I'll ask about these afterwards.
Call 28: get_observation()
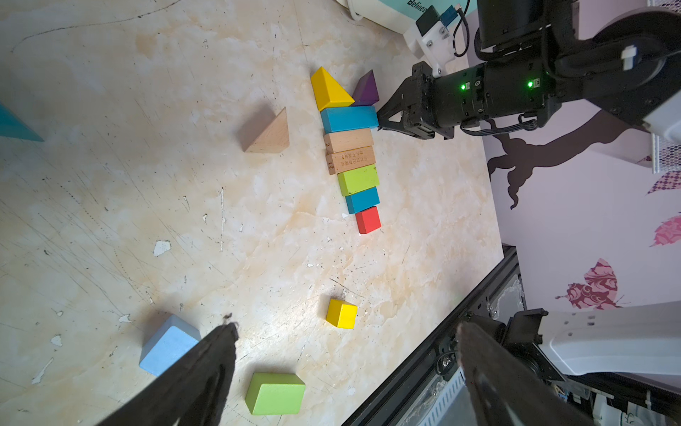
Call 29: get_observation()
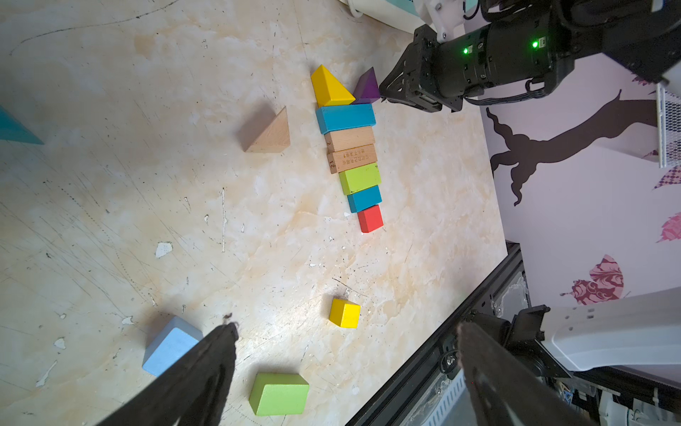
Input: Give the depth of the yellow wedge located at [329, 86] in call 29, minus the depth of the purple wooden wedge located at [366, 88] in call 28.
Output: -43 millimeters
